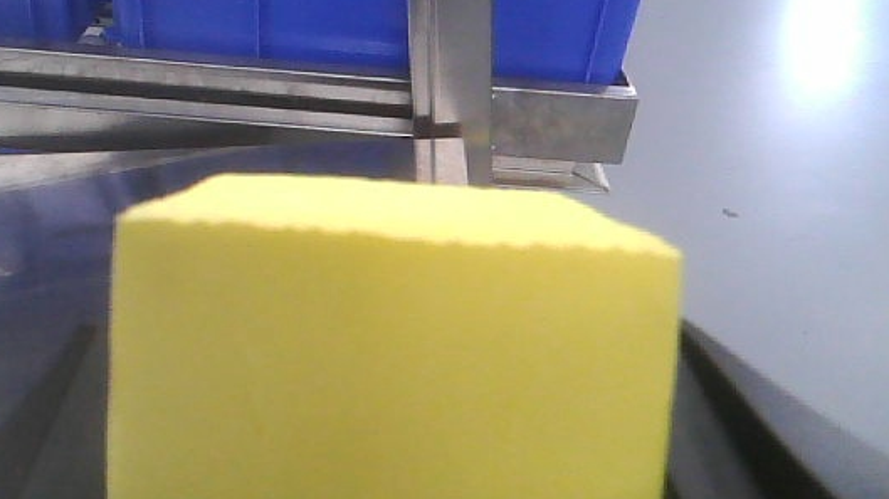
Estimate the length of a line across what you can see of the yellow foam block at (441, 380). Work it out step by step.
Actual size: about 5.5 cm
Opposite edges: (112, 377), (672, 383)
Apparent size = sqrt((672 - 112)^2 + (383 - 377)^2) = 560 px
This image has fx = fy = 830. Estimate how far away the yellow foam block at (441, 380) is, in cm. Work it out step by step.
Distance = focal length * actual size / apparent size = 830 * 5.5 / 560 = 8.2 cm
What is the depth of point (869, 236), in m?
1.841
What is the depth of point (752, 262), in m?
1.790
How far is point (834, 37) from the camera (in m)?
2.714
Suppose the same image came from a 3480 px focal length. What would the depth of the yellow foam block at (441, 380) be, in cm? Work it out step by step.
Distance = focal length * actual size / apparent size = 3480 * 5.5 / 560 = 34.2 cm
